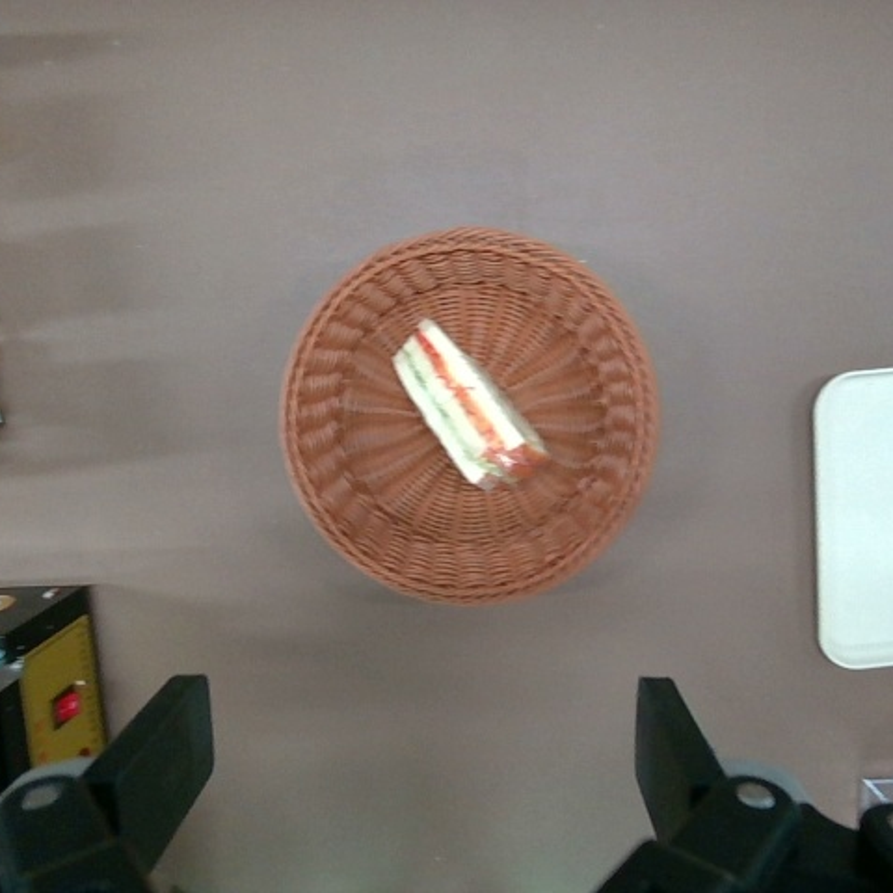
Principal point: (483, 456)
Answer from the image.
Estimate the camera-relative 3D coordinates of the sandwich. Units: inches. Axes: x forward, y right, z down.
(20.2, -0.5, -1.4)
